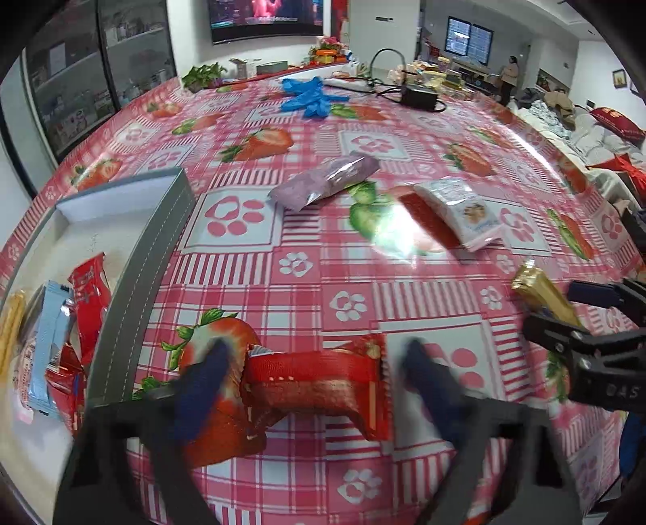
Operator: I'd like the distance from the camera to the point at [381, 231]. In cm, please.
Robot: Approx. 16 centimeters
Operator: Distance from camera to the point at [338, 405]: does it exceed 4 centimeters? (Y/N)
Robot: Y
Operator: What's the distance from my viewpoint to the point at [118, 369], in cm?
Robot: Approx. 9 centimeters
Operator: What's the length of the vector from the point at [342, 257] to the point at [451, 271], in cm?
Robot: Approx. 7 centimeters
